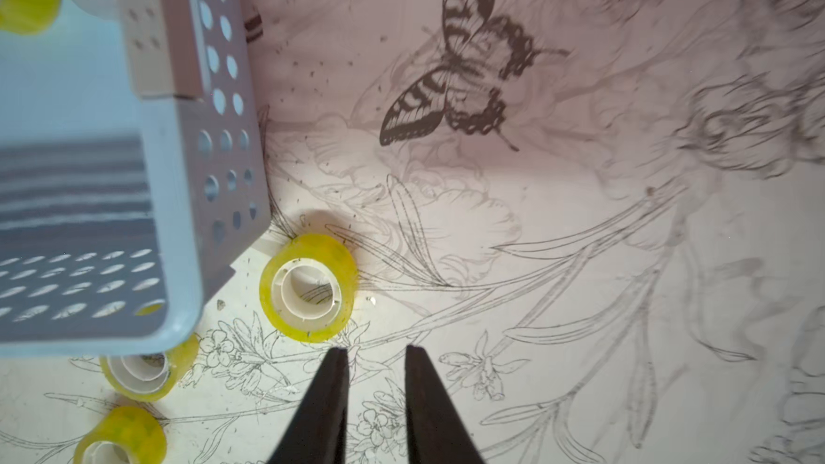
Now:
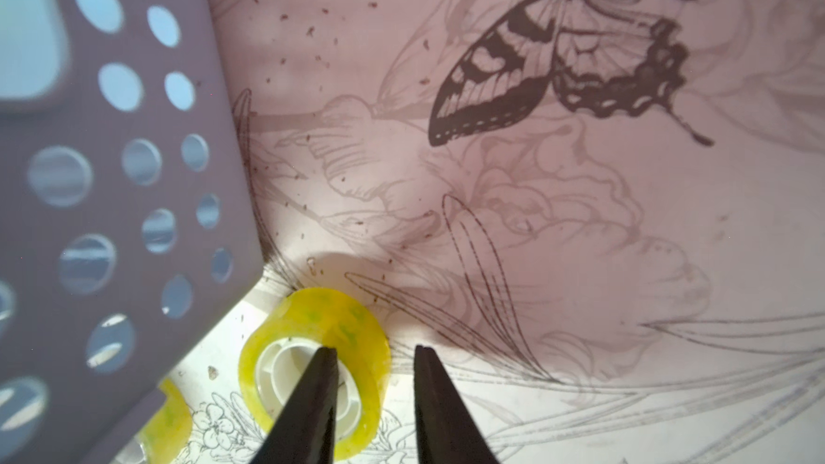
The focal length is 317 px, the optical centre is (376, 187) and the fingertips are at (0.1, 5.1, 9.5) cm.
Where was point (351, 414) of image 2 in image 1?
[329, 308]
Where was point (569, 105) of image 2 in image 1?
[453, 127]
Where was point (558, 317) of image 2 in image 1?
[449, 246]
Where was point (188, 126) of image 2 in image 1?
[241, 124]
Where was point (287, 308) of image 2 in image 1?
[290, 245]
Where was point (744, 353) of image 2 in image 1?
[538, 260]
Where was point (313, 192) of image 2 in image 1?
[307, 172]
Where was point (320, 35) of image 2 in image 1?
[317, 76]
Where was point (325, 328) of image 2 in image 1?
[321, 252]
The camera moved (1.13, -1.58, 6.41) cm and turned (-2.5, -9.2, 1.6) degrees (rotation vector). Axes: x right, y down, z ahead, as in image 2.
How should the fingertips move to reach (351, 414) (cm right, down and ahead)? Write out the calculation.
Same point in image 1: (329, 308)
Lens distortion: small
Without the rotation = (329, 308) rotated by (2.5, 9.2, -1.6) degrees = (384, 292)
Disparity in y = 292 - 414 = -122 px
Pixels from centre = 292 - 187 = 105 px
Depth = (focal length × move down - pixels from centre × move ahead) / disparity = (317 × (-1.58) - 105 × 6.41) / (-122) = (-500.86 - 673.05) / (-122) = -1173.91 / (-122) = 9.6 cm
Right of the camera ≈ -0.7 cm
Down from the camera ≈ 6.4 cm
Offset = (right, down, depth) - fingertips = (-0.7, 6.4, 9.6) - (0.1, 5.1, 9.5) = (-0.8, 1.3, 0.1) cm
Between the fingers? maybe
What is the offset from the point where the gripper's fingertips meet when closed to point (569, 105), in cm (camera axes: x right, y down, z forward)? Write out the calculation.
Same point in image 1: (453, 127)
Lens distortion: small
Without the rotation = (453, 127) rotated by (2.5, 9.2, -1.6) degrees = (509, 106)
Disparity in x = 509 - 569 = -60 px
Pixels from centre = 509 - 376 = 133 px
Depth = (focal length × move right - pixels from centre × move ahead) / disparity = (317 × 1.13 - 133 × 6.41) / (-60) = (358.21 - 852.53) / (-60) = -494.32 / (-60) = 8.2 cm
Right of the camera = (x - centre x) × depth / focal length = (569 - 376) × 8.2 / 317 = 5.0 cm
Down from the camera = (y - centre y) × depth / focal length = (105 - 187) × 8.2 / 317 = -2.1 cm
Offset = (right, down, depth) - fingertips = (5.0, -2.1, 8.2) - (0.1, 5.1, 9.5) = (4.9, -7.2, -1.3) cm
Between the fingers? no
